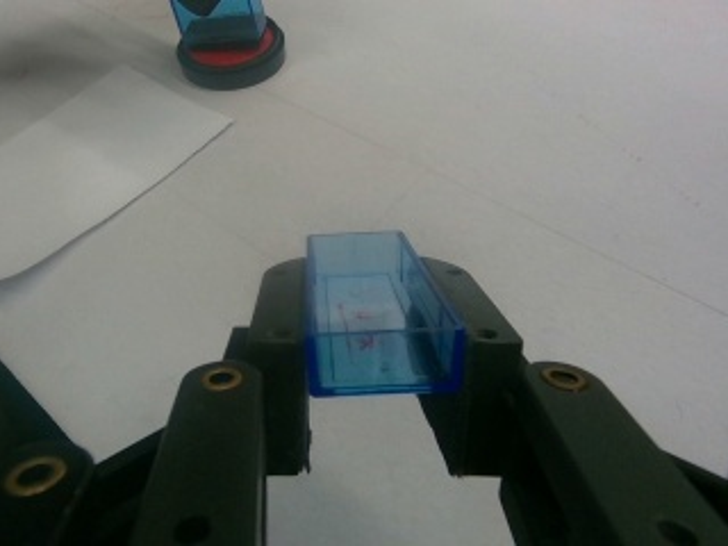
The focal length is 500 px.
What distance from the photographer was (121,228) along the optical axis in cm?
23.2

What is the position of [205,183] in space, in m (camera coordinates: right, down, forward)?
(-0.082, -0.047, 0.251)

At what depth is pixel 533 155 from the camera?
26.7cm

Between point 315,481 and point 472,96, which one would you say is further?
point 472,96

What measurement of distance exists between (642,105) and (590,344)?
16.5 centimetres

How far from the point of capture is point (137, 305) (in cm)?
20.8

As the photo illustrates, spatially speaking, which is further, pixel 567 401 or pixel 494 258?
pixel 494 258

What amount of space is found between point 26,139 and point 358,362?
0.940ft

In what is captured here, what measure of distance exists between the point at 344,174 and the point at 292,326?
0.186 metres

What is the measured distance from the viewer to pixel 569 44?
0.327 metres

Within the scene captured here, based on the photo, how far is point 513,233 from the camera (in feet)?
0.774

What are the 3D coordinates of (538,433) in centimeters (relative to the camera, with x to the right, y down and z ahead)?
(2.3, 2.1, 6.7)

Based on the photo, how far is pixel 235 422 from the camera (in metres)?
0.061

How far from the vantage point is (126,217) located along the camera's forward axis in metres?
0.236

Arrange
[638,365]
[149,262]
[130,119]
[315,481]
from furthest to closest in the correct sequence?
[130,119] → [149,262] → [638,365] → [315,481]

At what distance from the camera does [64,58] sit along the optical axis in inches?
12.47

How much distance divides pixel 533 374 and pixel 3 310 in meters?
0.225
